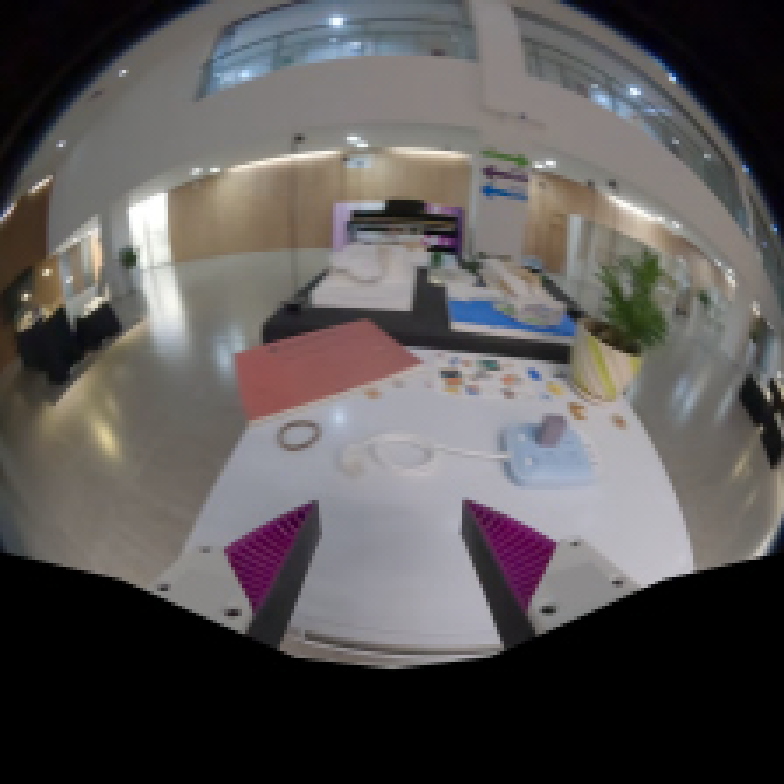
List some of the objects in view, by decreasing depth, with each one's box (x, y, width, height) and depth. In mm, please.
- blue folder: [448, 301, 130, 35]; 944 mm
- red folder: [234, 318, 186, 106]; 629 mm
- small colorful sticker: [570, 402, 18, 18]; 575 mm
- potted green plant: [570, 248, 98, 154]; 496 mm
- light blue power strip: [500, 424, 98, 62]; 414 mm

